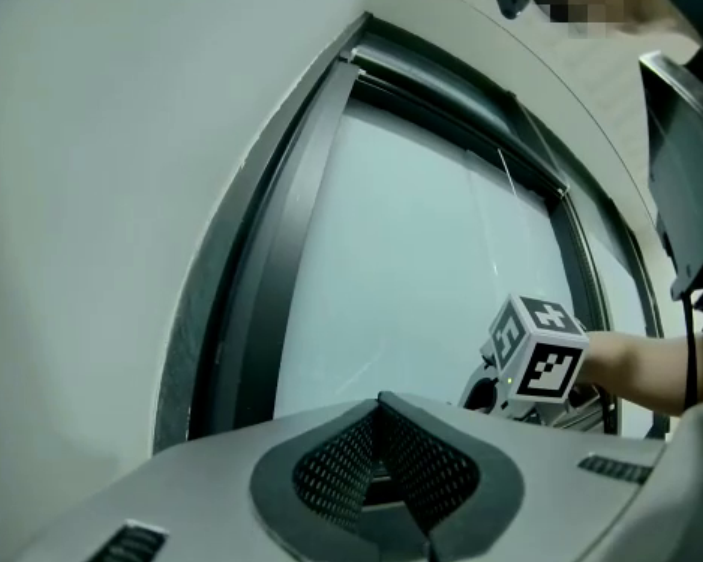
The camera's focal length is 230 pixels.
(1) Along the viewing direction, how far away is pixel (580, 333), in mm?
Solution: About 132mm.
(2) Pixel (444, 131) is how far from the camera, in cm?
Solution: The depth is 52.4cm.
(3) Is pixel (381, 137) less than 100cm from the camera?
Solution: Yep.
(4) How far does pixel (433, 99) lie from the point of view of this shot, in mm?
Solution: Approximately 468mm.
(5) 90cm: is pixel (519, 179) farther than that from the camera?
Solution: Nope.
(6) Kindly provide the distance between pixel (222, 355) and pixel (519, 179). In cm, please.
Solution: That's roughly 87.5cm.
